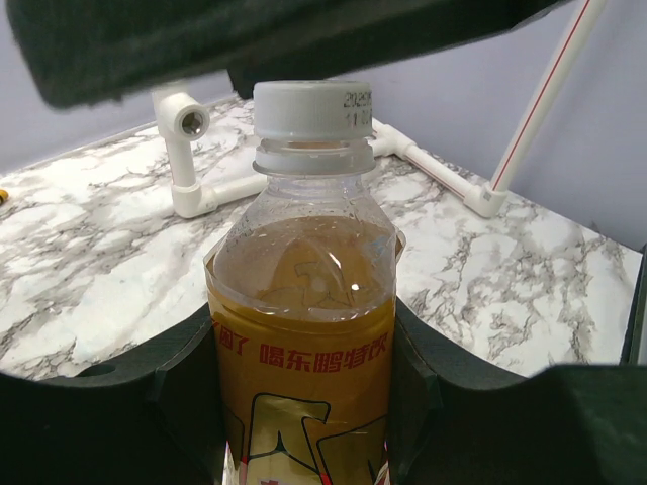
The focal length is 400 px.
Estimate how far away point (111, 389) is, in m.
0.057
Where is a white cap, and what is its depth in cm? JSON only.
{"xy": [293, 110], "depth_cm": 8.8}
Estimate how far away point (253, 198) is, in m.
0.539
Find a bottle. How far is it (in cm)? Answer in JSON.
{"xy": [301, 272], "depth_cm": 9.3}
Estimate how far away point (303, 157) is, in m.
0.093
